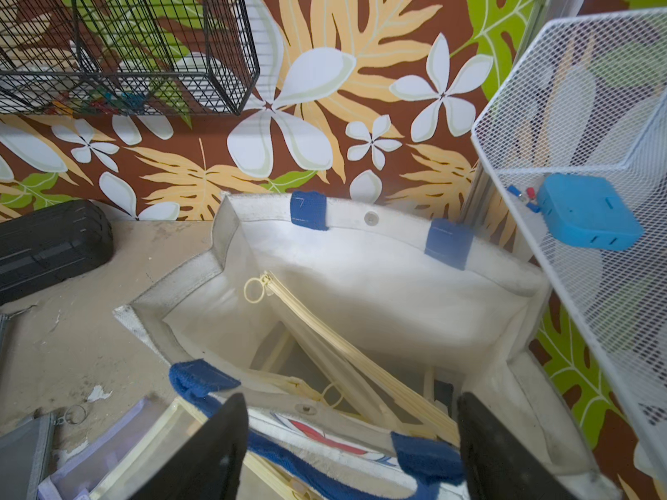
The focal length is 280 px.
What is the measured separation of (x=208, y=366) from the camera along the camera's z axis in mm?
204

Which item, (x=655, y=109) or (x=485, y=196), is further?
(x=485, y=196)

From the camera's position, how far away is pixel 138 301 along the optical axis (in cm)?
21.5

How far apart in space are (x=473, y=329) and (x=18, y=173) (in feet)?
2.73

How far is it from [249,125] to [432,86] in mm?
298

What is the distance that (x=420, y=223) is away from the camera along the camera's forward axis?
25.9cm

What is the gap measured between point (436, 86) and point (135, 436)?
600mm

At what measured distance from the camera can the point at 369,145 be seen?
19.28 inches

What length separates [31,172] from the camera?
1.885ft

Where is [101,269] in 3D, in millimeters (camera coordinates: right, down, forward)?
(-430, 34, 550)

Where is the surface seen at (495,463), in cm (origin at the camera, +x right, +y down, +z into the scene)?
(4.2, 5.1, 6.9)

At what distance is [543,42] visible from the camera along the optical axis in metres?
0.19

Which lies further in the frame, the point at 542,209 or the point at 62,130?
the point at 62,130

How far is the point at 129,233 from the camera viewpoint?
60.7 centimetres

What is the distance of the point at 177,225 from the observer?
0.61 m

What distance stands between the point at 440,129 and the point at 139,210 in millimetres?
631

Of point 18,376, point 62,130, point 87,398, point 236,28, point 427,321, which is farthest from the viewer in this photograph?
point 62,130

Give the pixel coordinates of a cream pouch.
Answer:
(342, 341)
